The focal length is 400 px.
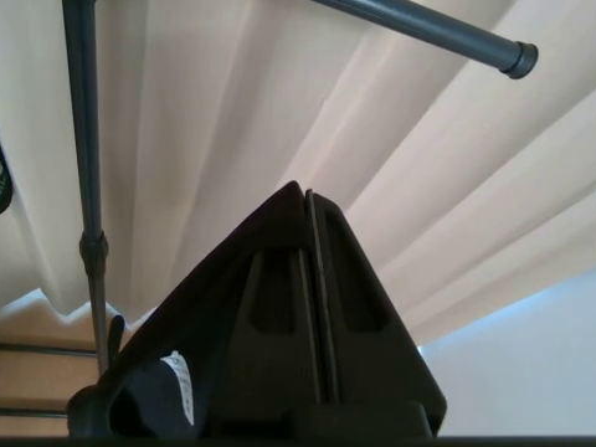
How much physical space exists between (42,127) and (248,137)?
0.32 meters

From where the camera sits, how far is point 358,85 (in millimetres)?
560

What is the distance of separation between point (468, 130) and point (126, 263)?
752 millimetres

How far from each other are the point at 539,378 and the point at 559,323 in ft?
0.48

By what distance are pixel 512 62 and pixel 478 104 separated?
337 millimetres

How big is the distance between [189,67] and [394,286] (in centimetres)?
76.3

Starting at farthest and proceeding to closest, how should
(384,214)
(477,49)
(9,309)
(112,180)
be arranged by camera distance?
(9,309) → (384,214) → (112,180) → (477,49)

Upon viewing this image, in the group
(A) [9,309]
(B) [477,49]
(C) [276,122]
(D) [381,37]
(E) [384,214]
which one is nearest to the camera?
(B) [477,49]

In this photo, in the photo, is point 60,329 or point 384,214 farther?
point 60,329

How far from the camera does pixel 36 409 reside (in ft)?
3.37

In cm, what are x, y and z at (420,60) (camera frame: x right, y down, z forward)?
(15.9, -21.3, 53.7)

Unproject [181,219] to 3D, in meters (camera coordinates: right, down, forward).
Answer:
(-0.259, -0.010, 0.894)

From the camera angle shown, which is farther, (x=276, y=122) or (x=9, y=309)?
(x=9, y=309)

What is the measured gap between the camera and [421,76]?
0.55 meters

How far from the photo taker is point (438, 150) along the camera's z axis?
0.67m

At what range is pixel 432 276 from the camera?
1.03 meters

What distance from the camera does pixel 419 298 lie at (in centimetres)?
113.7

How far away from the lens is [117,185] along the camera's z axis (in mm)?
704

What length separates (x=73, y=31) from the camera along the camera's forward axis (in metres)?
0.26

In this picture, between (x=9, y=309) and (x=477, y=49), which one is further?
(x=9, y=309)

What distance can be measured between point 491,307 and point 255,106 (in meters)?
0.91

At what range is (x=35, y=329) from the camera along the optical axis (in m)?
1.12

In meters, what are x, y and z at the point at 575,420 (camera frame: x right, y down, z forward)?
(0.619, 0.440, 0.936)
